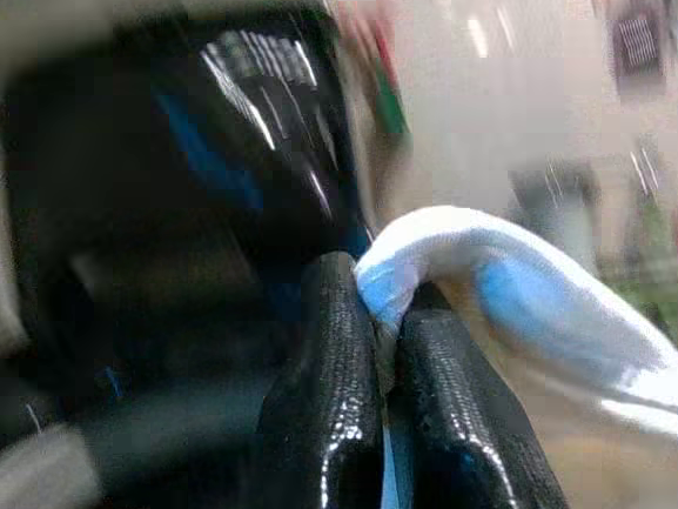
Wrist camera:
- Give me the range from the camera to point [422, 362]. Measure in inches.
= 2.6
- distance camera point [599, 320]
Measure in inches.
= 3.6
- What's the camera depth reading for point [340, 374] (inches)?
= 2.4
- Point [462, 295]: less than 1.6 inches from camera? (yes/no)
= no
- Depth reading at point [397, 179] (inches)?
= 35.2
- What's the length of the vector from point [462, 295] to point [599, 320] (inches)?
= 1.1
- Along the viewing direction, how far away is point [651, 356] (inches)?
= 3.7
